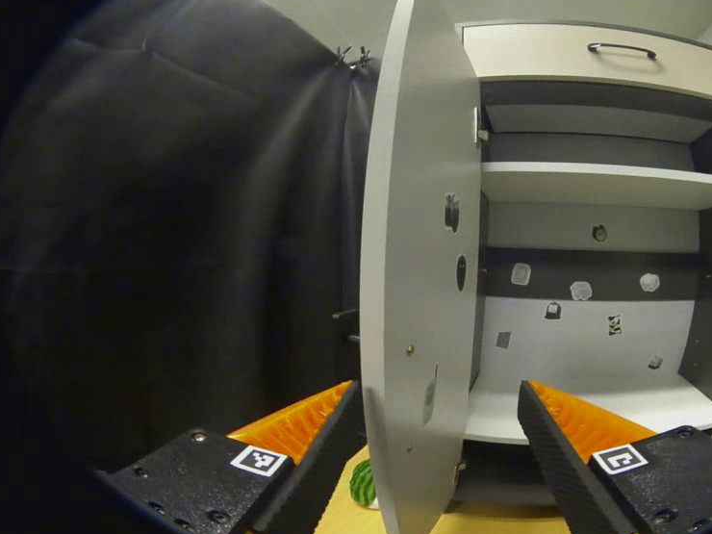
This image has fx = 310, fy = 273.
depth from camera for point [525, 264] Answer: ~57.5 cm
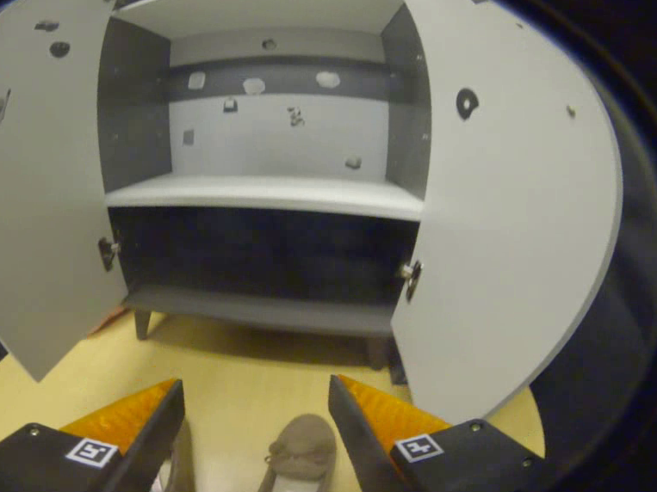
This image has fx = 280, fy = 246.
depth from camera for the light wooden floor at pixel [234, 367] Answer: ~39.3 cm
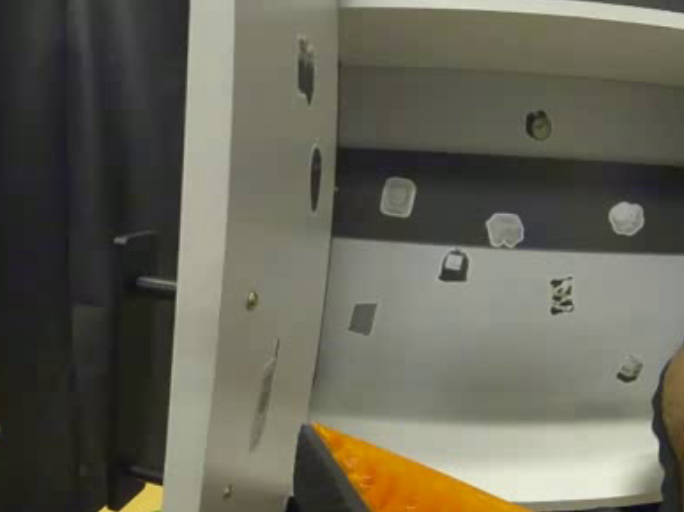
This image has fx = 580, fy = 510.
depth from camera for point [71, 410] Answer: ~95.1 cm
